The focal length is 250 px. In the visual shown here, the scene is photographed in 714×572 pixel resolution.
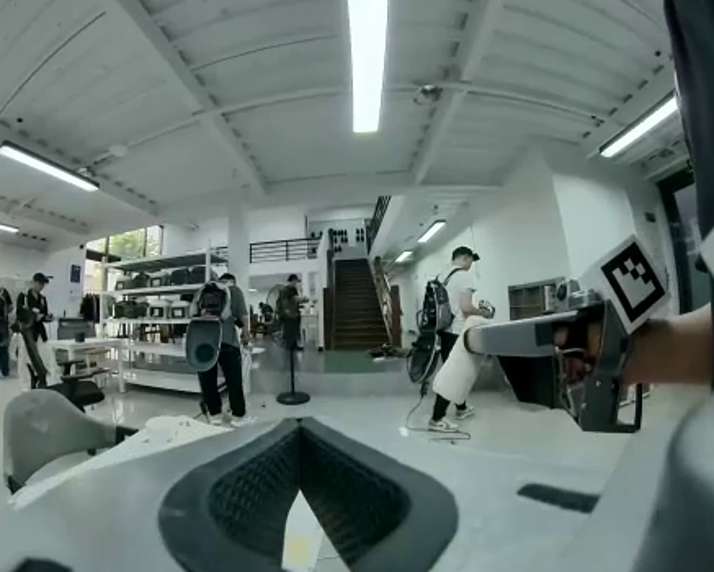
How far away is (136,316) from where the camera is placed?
100.11 inches

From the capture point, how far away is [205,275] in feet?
8.603

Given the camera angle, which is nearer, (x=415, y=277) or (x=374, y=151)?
(x=374, y=151)

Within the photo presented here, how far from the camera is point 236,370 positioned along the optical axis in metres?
2.011

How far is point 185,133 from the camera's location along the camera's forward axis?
6.267 feet

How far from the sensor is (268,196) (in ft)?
10.601

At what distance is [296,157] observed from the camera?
2797mm

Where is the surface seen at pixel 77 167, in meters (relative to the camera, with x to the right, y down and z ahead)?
(-3.185, -1.530, 1.595)

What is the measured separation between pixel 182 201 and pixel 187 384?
2.837 m

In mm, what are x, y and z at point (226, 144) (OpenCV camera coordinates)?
(-1210, -1428, 2015)

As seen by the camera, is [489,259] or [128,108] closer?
[128,108]

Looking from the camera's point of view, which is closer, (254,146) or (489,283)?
(254,146)

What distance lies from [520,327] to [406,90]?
8.246 ft

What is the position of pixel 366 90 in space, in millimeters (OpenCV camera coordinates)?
(128, -1305, 1455)

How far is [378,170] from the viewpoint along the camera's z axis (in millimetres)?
3307

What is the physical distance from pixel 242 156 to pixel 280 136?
1.539ft

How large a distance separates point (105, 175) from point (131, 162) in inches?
21.50

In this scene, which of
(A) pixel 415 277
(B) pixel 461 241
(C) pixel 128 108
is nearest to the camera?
(C) pixel 128 108

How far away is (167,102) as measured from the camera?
1.464 metres

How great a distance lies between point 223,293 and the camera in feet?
6.487

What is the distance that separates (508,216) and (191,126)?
13.409 ft

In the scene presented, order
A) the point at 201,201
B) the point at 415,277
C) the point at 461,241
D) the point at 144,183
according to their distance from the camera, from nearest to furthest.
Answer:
the point at 144,183, the point at 201,201, the point at 461,241, the point at 415,277

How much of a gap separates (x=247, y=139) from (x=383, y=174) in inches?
72.43
